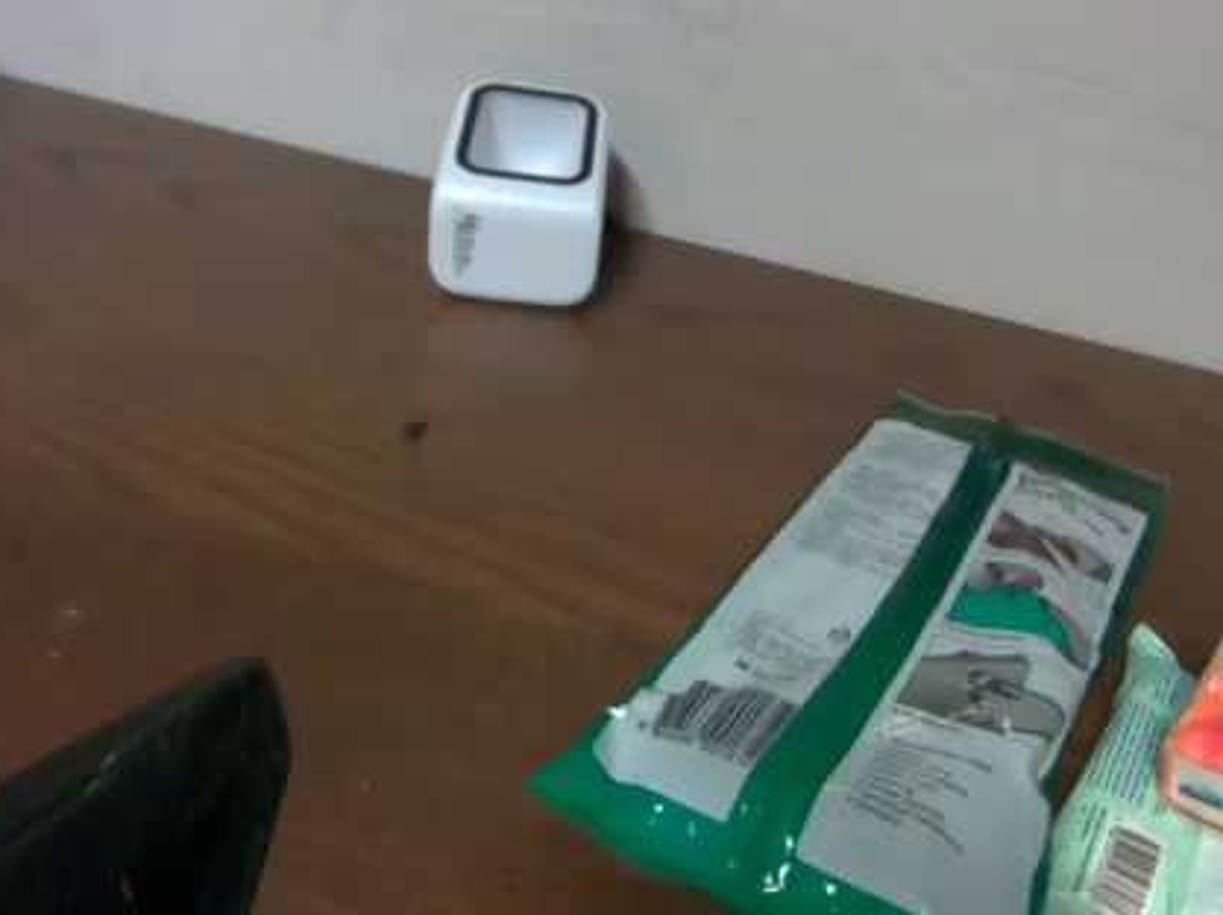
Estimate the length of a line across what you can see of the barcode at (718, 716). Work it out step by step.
True size ≈ 3.6 cm
Edge pixels: (666, 701), (778, 734)
Apparent size = √((778 - 666)² + (734 - 701)²) = 117 px
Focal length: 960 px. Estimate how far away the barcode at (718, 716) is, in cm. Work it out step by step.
Distance from the camera = focal length · true size / apparent size = 960 · 3.6 / 117 = 29.5 cm
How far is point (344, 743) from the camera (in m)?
0.272
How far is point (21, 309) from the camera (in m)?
0.431
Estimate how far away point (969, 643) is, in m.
0.314
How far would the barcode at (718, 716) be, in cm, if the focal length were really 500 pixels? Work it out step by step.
Distance from the camera = focal length · true size / apparent size = 500 · 3.6 / 117 = 15.4 cm
